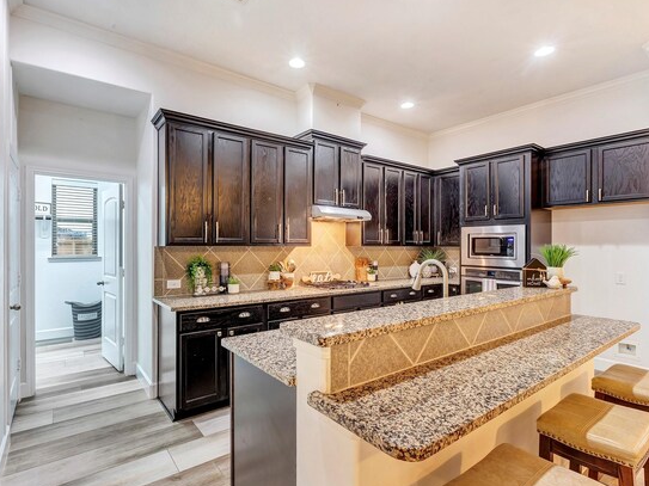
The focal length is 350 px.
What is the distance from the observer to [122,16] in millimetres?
2725

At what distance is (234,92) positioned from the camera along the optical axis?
3720 millimetres

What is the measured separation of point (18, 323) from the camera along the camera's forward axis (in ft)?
10.0

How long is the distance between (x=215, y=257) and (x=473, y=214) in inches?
128

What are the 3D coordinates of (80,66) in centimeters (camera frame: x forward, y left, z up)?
(283, 203, 147)

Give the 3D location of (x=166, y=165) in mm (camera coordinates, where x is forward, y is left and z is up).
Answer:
(2990, 1369, 673)

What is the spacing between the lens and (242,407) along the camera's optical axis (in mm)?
1712

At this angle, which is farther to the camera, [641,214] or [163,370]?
[641,214]

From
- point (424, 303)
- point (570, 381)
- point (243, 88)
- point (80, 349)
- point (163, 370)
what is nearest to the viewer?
point (424, 303)

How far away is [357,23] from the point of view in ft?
9.49

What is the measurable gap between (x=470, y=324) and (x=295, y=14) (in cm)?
260

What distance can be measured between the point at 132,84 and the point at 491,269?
172 inches

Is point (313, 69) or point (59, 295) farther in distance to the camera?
point (59, 295)

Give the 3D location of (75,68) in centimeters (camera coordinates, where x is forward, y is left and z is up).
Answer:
(281, 206, 144)

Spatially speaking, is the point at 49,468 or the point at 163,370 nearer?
the point at 49,468

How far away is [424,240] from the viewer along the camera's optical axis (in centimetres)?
524

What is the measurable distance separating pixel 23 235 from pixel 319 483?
354cm

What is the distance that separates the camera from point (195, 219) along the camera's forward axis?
3141mm

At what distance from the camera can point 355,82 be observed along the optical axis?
3.96 m

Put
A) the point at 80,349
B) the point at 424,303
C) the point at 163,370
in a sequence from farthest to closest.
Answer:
1. the point at 80,349
2. the point at 163,370
3. the point at 424,303

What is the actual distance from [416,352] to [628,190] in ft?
11.9

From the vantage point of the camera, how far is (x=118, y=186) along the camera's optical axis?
3.74m

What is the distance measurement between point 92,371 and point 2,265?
2.16 meters
